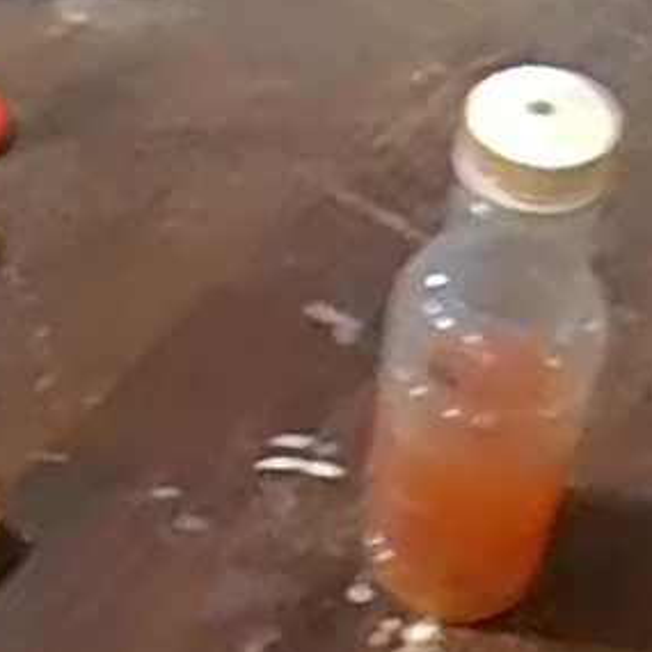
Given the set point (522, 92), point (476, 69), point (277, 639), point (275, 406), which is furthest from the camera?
point (476, 69)

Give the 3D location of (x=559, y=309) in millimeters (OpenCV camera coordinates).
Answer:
(72, -5, 469)

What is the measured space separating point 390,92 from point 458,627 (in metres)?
0.277

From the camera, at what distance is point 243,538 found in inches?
21.27

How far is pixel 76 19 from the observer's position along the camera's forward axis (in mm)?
703

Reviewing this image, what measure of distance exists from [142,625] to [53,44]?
30.3 cm

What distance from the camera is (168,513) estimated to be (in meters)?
0.542

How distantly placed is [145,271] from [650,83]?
255 mm

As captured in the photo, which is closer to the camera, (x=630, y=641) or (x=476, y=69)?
(x=630, y=641)

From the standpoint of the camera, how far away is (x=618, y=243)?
0.619 metres

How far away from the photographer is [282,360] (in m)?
0.595

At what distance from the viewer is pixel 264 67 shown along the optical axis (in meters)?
0.702

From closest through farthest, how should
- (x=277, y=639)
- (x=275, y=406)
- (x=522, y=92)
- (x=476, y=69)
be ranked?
(x=522, y=92) < (x=277, y=639) < (x=275, y=406) < (x=476, y=69)

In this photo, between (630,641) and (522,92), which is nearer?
(522,92)

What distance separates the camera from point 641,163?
66.6 centimetres

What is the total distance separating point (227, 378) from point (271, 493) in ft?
0.169

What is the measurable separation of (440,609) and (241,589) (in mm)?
68

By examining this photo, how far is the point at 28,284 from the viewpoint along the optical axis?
0.608 metres

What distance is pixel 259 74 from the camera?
2.295 feet

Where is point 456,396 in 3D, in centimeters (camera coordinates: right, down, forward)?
(3.7, 2.0, 44.0)

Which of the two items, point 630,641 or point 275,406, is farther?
point 275,406

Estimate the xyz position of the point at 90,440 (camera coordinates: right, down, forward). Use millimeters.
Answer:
(-88, 43, 561)

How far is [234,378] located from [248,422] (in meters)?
0.020
